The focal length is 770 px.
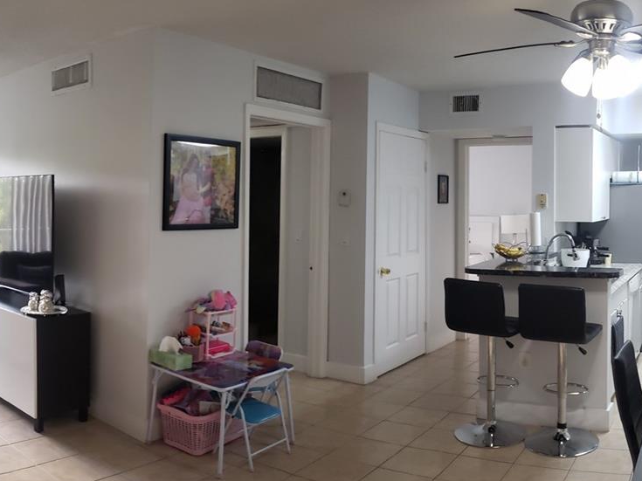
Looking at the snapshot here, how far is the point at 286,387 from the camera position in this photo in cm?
433

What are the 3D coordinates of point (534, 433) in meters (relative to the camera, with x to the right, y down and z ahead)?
(1.24, 1.14, 4.69)

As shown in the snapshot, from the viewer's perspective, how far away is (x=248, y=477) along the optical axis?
3.75 metres

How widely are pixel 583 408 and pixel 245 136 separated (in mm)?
2630

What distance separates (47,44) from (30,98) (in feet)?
2.76

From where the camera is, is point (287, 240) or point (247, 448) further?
point (287, 240)

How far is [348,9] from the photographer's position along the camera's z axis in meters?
3.82

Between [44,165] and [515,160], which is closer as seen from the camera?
[44,165]

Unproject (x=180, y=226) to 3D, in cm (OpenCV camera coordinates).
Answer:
(-81, -8, 433)

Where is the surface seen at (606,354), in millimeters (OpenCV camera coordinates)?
(1661, 684, 4778)

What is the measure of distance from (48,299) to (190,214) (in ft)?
3.40

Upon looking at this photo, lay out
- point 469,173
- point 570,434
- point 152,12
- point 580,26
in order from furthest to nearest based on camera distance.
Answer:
point 469,173 → point 570,434 → point 152,12 → point 580,26

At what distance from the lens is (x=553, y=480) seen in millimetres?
3927

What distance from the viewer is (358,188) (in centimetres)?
565

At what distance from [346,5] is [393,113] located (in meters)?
2.29

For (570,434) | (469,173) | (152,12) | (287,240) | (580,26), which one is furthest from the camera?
(469,173)

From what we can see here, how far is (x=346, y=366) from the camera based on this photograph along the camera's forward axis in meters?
5.71

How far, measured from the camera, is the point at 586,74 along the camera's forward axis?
323 centimetres

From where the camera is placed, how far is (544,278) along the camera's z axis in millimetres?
4779

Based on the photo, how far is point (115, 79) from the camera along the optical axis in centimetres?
438

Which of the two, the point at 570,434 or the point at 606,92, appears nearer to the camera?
the point at 606,92

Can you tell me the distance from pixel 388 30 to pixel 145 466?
8.71 feet

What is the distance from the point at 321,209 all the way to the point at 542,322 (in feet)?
6.58
